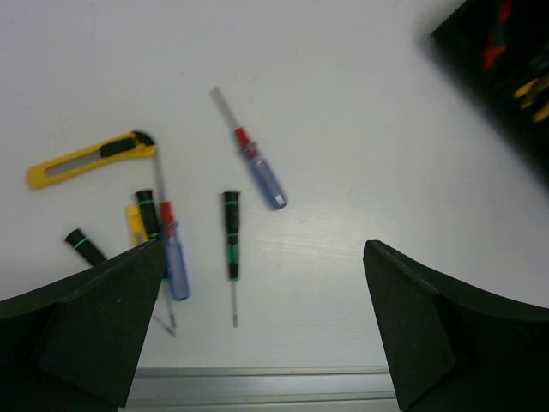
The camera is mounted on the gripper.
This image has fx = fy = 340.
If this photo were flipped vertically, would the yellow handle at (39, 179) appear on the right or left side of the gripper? left
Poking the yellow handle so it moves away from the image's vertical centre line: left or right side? right
